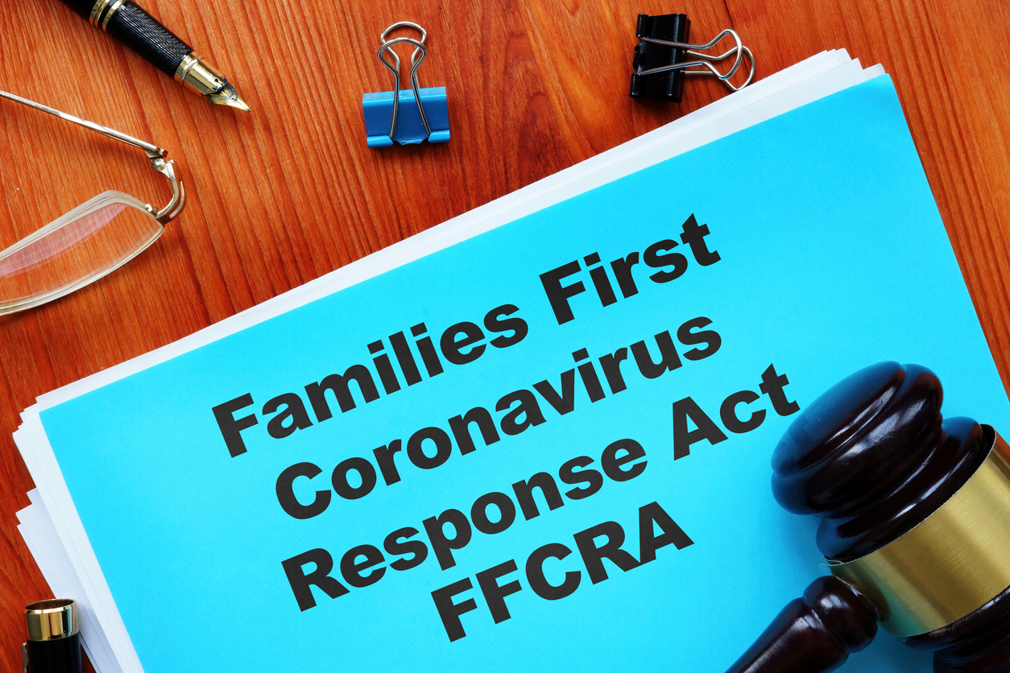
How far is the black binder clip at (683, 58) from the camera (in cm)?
28.7
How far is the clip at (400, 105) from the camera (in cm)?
28.5
